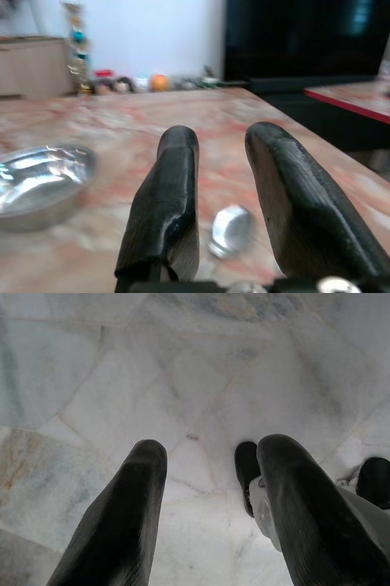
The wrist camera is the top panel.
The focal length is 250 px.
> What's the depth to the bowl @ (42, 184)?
around 33.0 cm
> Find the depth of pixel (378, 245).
around 7.0 cm
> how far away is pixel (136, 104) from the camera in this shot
around 80.4 cm
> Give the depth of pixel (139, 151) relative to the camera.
around 44.7 cm
